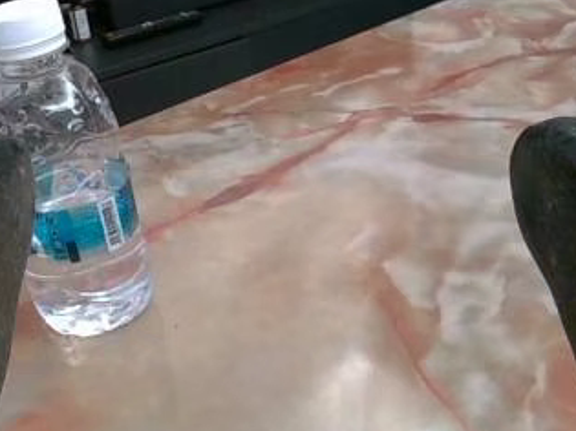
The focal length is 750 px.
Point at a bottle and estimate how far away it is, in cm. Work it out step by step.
Pixel: (88, 276)
Edges: (7, 2), (112, 329)
Size in pixels = sqrt((112 - 7)^2 + (329 - 2)^2) = 343 px
Real size: about 13.8 cm
Distance = focal length * real size / size in pixels = 750 * 13.8 / 343 = 30.2 cm
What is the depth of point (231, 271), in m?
0.345
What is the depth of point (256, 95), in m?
0.551
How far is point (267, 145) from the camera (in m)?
0.467
